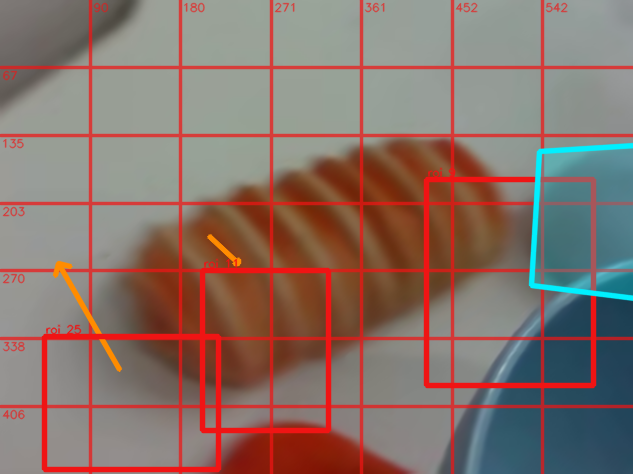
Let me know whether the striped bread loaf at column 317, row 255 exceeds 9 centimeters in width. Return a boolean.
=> false
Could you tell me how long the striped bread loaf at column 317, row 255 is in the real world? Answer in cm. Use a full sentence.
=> The overall length of the striped bread loaf at column 317, row 255 works out to 14.2 centimeters.
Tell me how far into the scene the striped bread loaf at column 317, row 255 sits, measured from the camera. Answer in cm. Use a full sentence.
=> The range from the camera to the striped bread loaf at column 317, row 255 is 30.0 centimeters.
